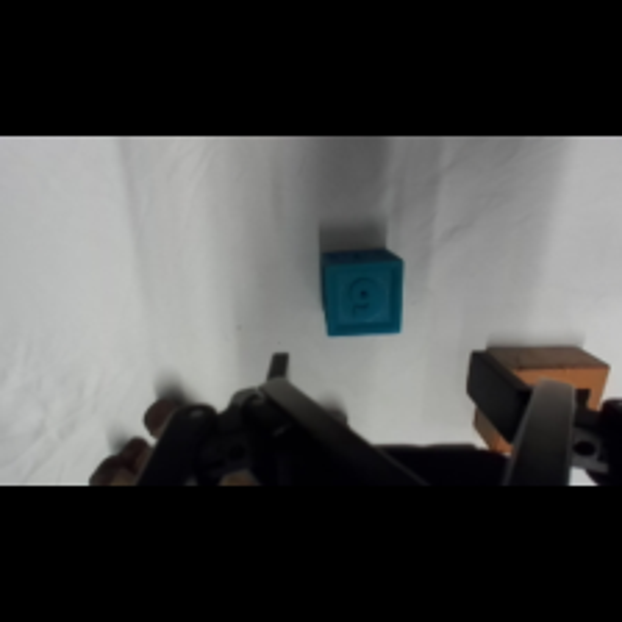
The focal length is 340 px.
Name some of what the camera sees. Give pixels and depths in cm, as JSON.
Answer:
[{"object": "wooden block", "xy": [553, 370], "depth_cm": 27.6}, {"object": "blue cube", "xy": [365, 292], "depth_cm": 24.7}]

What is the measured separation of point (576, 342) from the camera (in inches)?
12.16

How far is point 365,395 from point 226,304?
0.157 metres

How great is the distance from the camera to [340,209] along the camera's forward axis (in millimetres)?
274

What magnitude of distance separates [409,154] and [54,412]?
0.404 m

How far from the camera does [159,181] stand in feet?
0.875

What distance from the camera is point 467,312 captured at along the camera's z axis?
0.300 metres

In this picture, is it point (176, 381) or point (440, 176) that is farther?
point (176, 381)

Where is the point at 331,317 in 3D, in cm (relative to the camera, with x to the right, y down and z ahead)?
(1.5, 0.2, 24.9)

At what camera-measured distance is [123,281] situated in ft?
0.956

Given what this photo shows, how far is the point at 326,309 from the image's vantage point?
10.07 inches

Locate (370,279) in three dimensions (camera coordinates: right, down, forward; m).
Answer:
(0.042, -0.026, 0.244)

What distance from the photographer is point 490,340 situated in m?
0.308

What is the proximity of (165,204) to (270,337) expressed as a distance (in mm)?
142

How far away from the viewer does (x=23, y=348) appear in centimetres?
31.0

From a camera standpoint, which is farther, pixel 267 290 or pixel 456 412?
pixel 456 412

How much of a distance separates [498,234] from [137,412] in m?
0.370

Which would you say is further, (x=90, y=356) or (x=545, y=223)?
(x=90, y=356)
